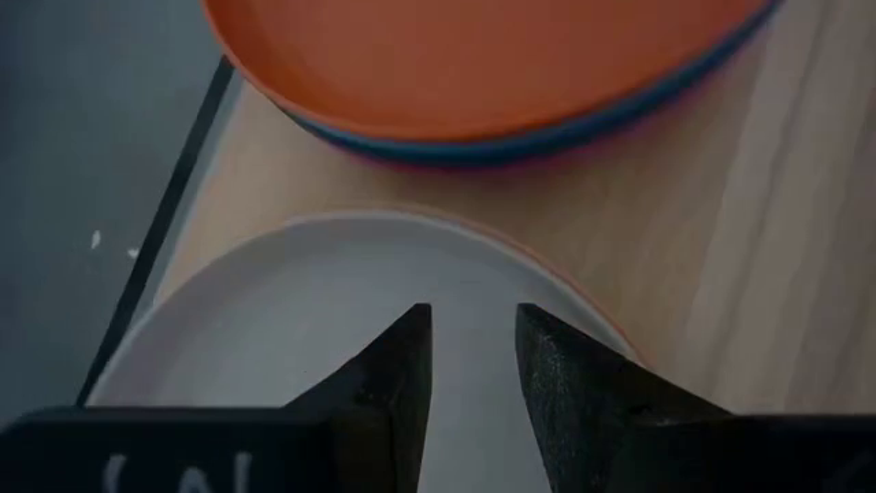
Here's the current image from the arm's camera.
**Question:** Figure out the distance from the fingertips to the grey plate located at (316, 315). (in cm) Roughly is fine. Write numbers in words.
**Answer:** nine centimetres

